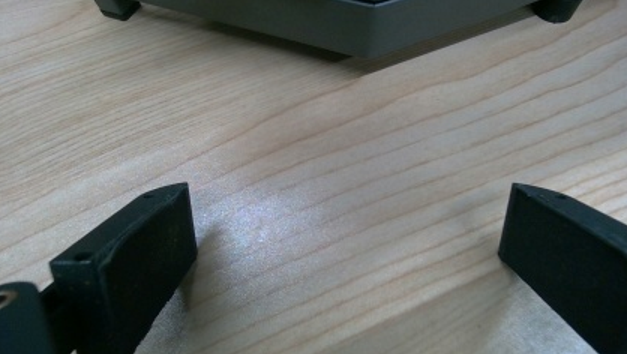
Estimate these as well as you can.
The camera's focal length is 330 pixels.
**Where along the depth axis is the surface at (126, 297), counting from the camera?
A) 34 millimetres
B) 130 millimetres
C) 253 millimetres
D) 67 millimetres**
D

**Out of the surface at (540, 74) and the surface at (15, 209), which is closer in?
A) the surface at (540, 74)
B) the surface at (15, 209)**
B

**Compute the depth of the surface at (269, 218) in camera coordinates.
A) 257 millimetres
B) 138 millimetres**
B

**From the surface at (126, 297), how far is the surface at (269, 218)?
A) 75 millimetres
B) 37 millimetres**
A

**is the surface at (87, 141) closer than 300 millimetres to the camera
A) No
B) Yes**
B

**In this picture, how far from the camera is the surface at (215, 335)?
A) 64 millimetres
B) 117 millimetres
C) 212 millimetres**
B

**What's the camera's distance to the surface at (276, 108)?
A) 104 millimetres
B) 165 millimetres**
B

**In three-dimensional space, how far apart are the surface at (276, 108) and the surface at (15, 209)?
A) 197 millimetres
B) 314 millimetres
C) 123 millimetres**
C

